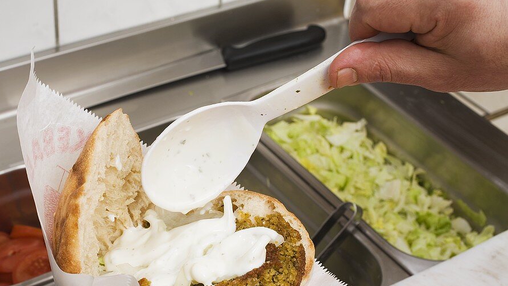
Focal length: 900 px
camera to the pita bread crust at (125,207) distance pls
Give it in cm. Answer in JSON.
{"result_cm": 58.1}
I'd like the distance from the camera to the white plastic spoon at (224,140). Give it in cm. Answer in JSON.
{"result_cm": 58.3}
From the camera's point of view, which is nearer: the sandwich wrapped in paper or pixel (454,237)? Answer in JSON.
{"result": "sandwich wrapped in paper"}
